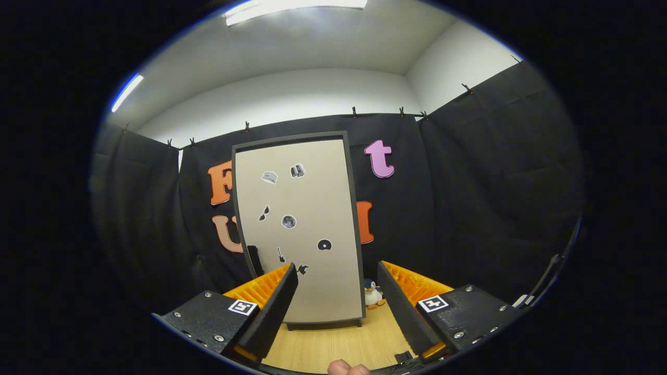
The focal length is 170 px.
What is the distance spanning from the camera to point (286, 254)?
417mm

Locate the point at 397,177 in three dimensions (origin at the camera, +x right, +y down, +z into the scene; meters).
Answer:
(0.342, -0.109, 0.939)

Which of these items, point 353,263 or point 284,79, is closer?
point 353,263

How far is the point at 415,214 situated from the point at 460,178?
0.37m

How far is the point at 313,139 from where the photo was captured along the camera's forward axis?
1.451 feet

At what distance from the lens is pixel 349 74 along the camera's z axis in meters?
1.34

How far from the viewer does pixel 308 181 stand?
43.1 cm

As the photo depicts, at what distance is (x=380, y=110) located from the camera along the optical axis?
4.321 feet

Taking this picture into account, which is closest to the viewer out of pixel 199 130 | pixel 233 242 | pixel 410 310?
pixel 410 310

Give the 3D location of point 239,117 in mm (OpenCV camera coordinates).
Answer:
(-873, -786, 1190)

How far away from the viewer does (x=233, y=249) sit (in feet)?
2.88

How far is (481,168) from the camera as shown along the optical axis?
0.66 metres

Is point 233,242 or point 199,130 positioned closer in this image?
point 233,242

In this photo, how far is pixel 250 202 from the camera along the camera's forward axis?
41.6 cm

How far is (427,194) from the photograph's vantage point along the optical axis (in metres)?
0.94

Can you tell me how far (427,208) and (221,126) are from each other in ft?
5.89

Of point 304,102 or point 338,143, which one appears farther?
point 304,102

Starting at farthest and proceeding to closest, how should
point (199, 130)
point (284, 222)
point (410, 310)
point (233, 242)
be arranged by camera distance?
1. point (199, 130)
2. point (233, 242)
3. point (284, 222)
4. point (410, 310)

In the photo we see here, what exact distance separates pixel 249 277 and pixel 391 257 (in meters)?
0.91

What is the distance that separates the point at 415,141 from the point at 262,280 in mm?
1116

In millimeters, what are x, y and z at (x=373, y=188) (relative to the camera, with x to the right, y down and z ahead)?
(195, -39, 926)

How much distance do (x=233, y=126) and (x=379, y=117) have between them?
3.956 ft

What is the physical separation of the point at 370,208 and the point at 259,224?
0.64m
